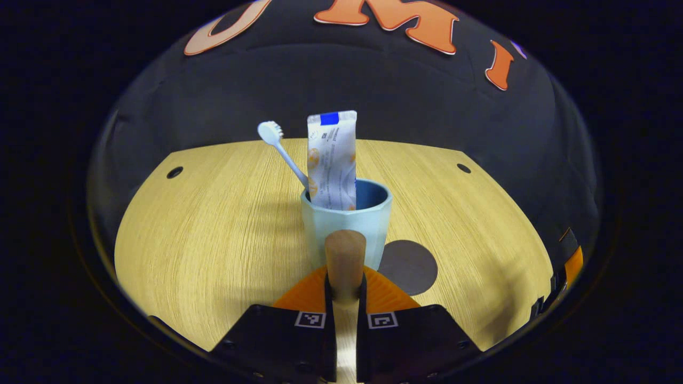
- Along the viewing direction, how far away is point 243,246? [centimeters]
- 21.9 centimeters.
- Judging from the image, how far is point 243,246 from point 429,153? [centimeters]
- They're about 60.8 centimeters apart.
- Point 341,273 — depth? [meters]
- Somewhere near 0.102 meters.
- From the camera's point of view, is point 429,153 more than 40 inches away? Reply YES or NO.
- NO
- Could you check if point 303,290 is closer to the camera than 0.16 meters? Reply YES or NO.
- YES
